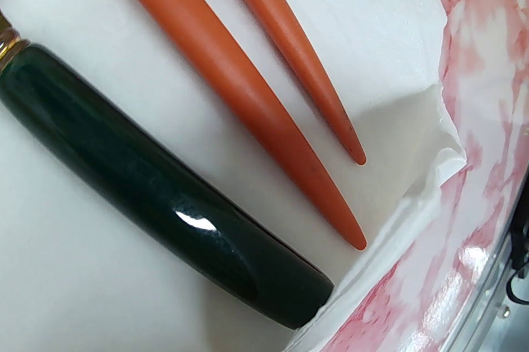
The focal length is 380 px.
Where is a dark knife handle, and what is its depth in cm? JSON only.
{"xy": [121, 161], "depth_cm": 4.9}
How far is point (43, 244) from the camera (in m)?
0.05
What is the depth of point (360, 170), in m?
0.10
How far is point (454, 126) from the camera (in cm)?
13.0
